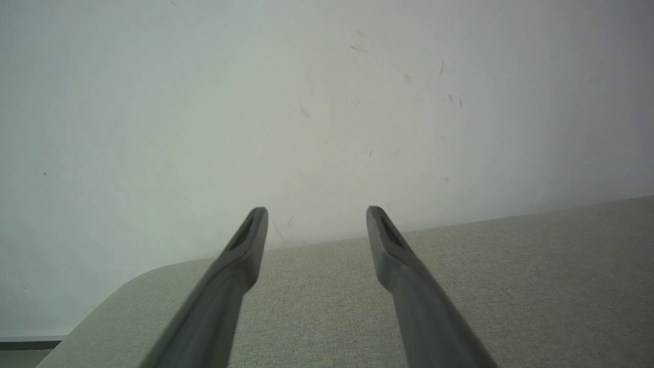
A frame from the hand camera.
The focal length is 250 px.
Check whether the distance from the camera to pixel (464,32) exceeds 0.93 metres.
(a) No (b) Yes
a
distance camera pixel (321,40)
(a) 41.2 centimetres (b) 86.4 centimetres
a
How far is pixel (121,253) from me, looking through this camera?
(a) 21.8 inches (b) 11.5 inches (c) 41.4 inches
a
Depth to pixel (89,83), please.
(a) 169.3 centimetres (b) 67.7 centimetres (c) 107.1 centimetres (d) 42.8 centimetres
d
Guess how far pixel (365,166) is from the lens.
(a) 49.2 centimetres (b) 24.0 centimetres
a
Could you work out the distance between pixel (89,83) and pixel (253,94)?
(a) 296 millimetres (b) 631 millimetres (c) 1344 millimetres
a
